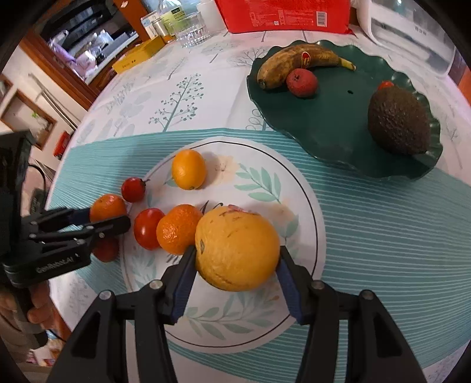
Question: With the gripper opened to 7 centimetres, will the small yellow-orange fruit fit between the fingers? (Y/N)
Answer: Y.

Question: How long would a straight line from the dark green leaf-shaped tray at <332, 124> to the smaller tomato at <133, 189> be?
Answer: 20.8 centimetres.

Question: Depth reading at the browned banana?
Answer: 14.5 centimetres.

